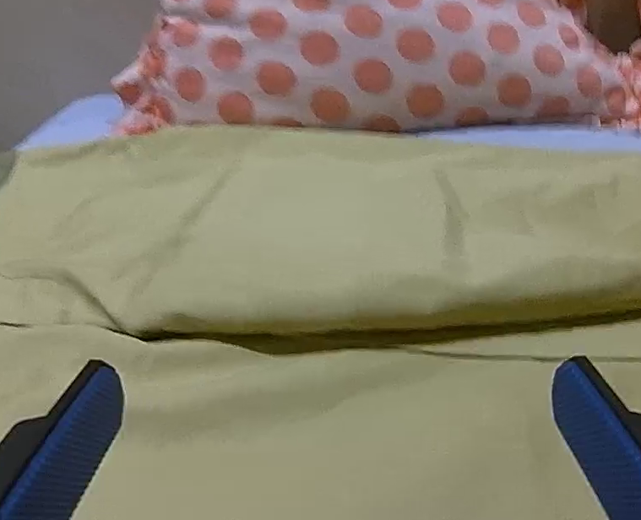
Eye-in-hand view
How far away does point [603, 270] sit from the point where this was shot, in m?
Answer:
0.211
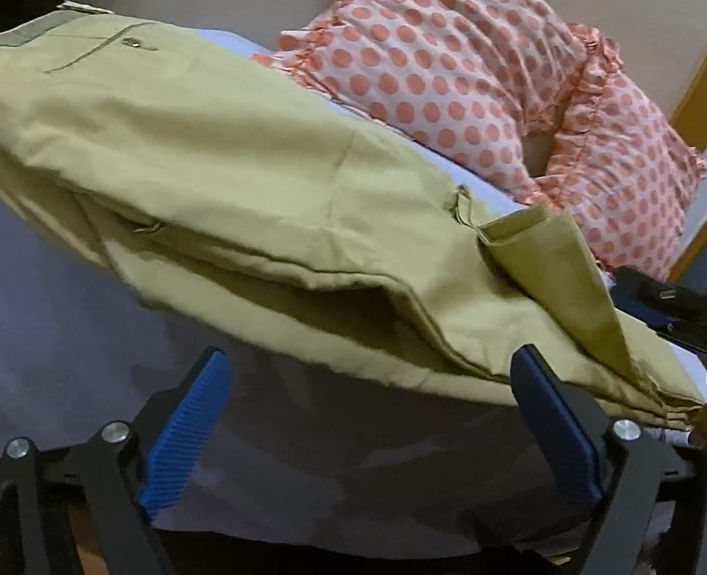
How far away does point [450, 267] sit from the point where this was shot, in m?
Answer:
0.207
